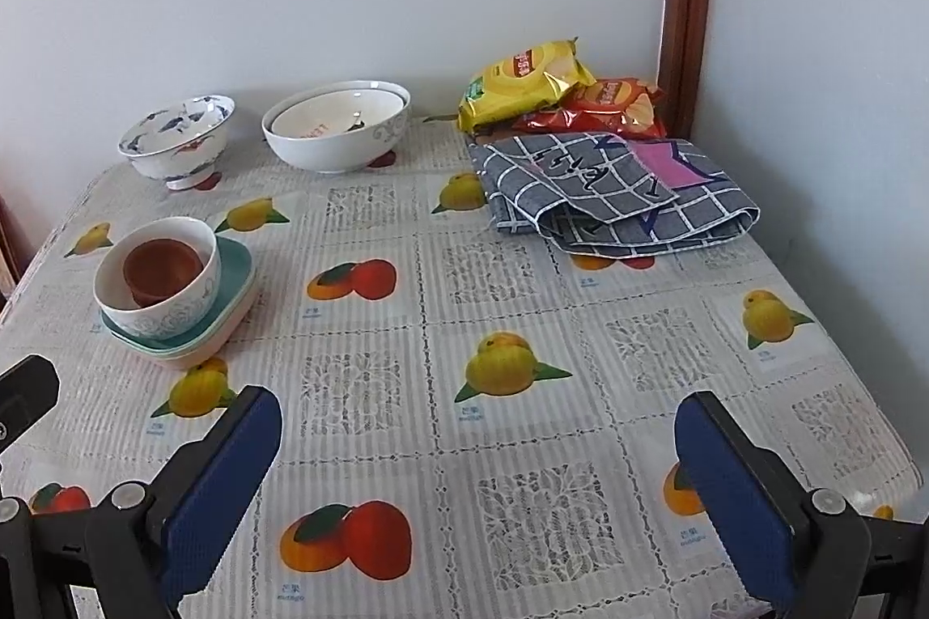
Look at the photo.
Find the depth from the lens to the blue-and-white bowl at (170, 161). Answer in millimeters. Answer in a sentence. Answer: The estimated depth of the blue-and-white bowl at (170, 161) from the camera is 532 millimeters.
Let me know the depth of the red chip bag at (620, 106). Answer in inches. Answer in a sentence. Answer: The distance from the camera to the red chip bag at (620, 106) is 24 inches.
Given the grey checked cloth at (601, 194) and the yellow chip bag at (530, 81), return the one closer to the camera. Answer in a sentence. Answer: Between the grey checked cloth at (601, 194) and the yellow chip bag at (530, 81), the one closer to the camera is the grey checked cloth.
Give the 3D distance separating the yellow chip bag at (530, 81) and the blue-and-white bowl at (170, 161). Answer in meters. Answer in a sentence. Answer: Going straight from the yellow chip bag at (530, 81) to the blue-and-white bowl at (170, 161) covers 0.47 meters.
